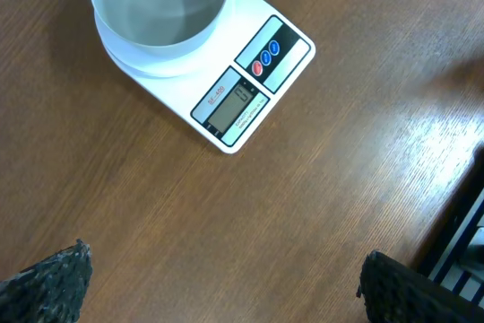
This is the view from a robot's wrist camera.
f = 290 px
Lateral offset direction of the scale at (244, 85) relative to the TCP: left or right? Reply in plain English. In the photo, the scale at (244, 85) is found to the right of the gripper.
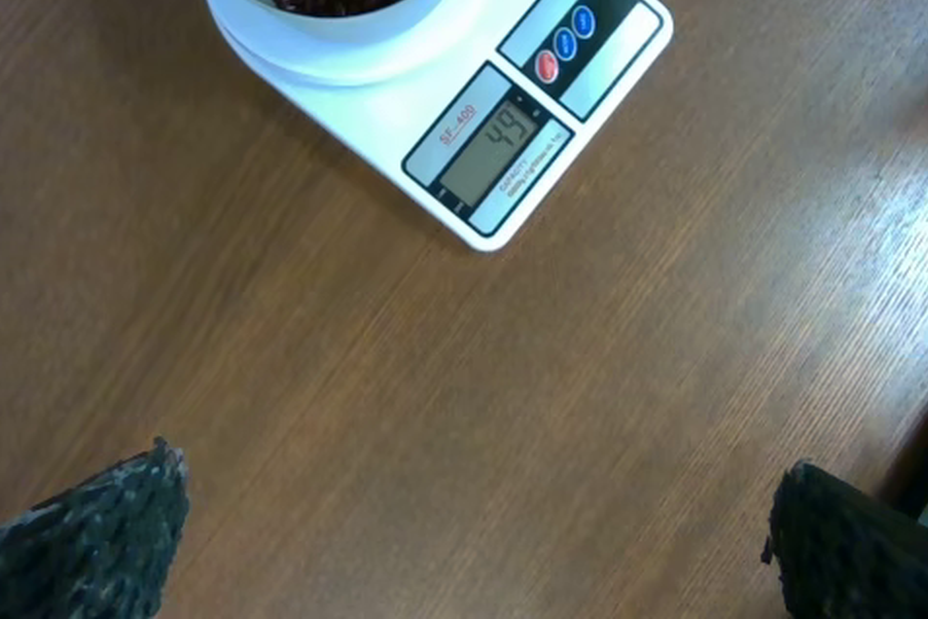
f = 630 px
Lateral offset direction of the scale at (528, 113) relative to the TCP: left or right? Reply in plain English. In the photo, the scale at (528, 113) is found to the right of the gripper.
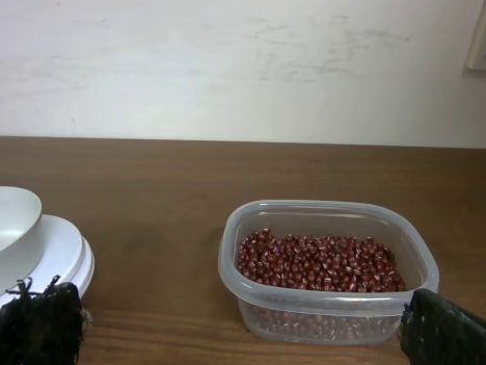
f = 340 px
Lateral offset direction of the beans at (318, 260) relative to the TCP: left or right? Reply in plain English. In the photo, the beans at (318, 260) is found to the right of the gripper.
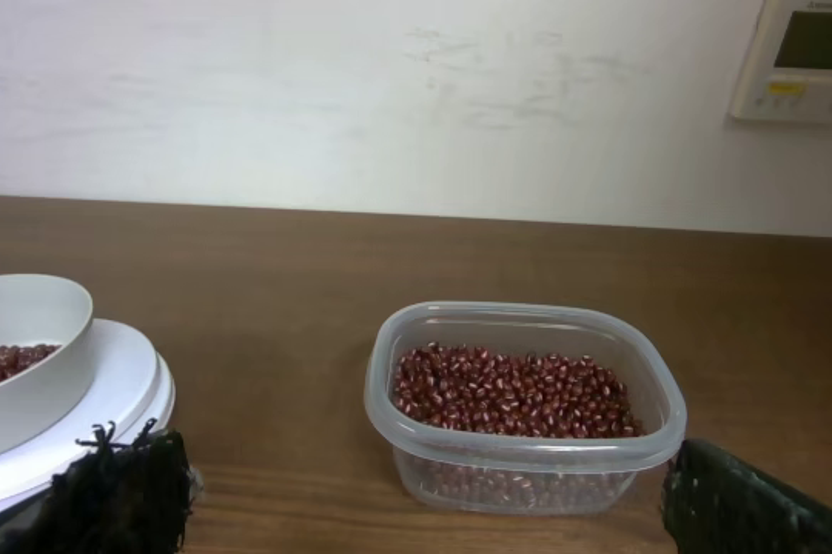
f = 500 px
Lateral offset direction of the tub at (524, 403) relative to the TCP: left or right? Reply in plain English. In the photo, the tub at (524, 403) is found to the right of the gripper.
